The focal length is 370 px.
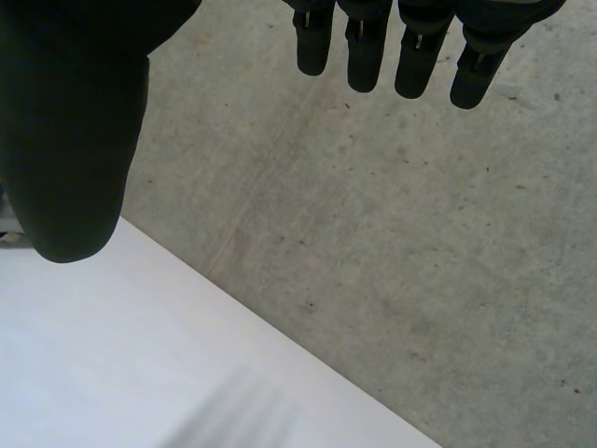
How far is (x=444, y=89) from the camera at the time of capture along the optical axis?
0.63 meters

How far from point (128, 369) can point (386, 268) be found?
43.9 centimetres

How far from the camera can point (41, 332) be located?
15.29 inches

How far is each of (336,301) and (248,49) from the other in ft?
1.69

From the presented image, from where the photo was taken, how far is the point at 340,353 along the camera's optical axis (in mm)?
683

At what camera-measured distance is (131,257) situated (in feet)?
2.17

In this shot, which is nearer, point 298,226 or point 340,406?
point 340,406

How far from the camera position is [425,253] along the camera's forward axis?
2.104 feet

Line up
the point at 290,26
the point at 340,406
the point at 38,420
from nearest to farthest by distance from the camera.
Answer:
the point at 38,420, the point at 340,406, the point at 290,26

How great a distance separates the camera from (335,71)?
675 millimetres

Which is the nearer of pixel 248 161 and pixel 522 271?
pixel 522 271

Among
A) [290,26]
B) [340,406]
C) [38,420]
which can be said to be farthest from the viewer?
[290,26]

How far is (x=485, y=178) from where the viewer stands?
24.22 inches

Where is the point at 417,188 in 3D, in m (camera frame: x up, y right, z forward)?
(0.058, 0.214, 0.643)

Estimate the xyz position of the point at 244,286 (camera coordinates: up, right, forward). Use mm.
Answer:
(-129, -100, 728)

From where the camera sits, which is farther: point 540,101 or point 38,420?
point 540,101

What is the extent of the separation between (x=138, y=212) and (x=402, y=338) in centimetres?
59.0

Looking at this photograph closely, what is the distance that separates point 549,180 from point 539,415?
38.8 centimetres

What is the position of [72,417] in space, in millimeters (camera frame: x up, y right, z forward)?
(-173, -196, 319)

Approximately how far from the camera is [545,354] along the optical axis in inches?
23.54

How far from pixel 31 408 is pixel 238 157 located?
0.52 metres

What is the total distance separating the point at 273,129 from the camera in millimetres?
707

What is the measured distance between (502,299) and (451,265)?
0.317ft
